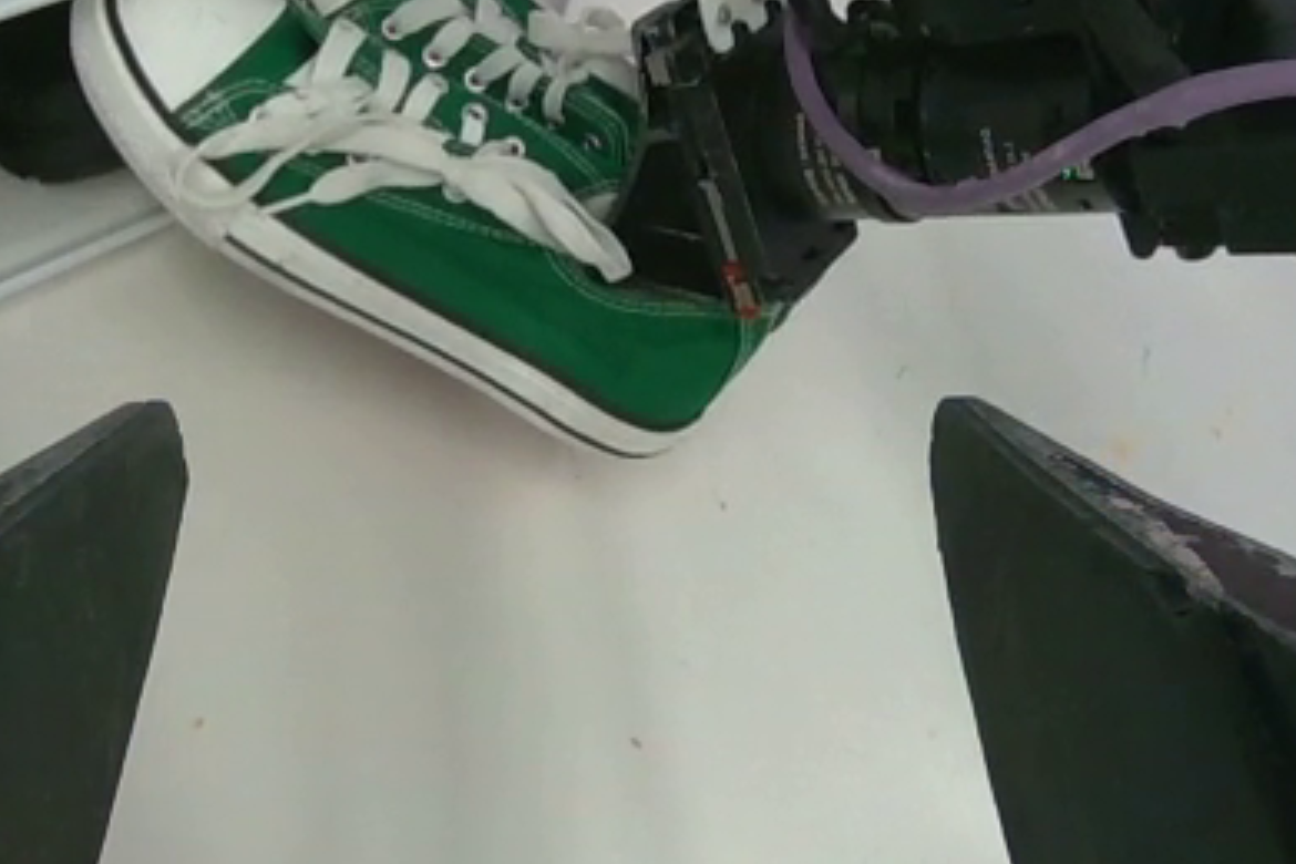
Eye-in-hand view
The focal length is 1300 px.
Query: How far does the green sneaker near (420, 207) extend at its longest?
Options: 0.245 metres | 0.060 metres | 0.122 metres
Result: 0.245 metres
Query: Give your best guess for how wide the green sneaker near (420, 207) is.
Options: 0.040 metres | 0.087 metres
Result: 0.087 metres
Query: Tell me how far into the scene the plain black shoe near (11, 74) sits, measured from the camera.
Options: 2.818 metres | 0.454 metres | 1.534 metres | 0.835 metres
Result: 0.454 metres
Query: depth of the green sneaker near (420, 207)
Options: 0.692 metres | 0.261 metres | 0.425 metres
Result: 0.425 metres
